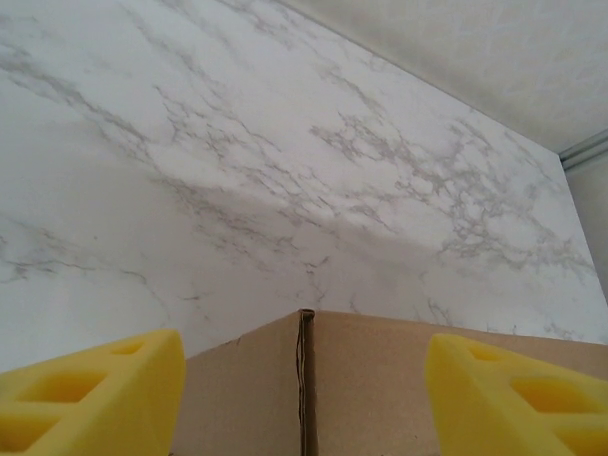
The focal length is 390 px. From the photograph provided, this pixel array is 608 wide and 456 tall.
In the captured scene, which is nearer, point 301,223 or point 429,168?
point 301,223

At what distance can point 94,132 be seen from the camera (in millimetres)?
285

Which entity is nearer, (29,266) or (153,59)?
(29,266)

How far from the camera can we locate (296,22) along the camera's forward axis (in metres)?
0.460

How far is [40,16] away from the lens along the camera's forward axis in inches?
11.66

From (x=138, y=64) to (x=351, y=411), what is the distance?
0.320m

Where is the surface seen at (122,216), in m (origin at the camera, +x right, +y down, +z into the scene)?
(-0.127, -0.008, 0.273)

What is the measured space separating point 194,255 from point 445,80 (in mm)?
488

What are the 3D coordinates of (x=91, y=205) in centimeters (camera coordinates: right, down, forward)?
(-14.5, -1.5, 26.5)

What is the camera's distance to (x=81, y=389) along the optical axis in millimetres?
72

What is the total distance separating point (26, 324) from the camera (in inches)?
8.76

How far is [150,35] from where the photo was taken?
343 mm

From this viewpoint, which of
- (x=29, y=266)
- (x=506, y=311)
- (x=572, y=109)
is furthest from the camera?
(x=572, y=109)

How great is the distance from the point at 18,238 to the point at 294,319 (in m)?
0.200

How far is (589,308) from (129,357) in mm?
693

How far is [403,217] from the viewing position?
43.2 centimetres

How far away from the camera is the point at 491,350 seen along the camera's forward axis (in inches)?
3.16
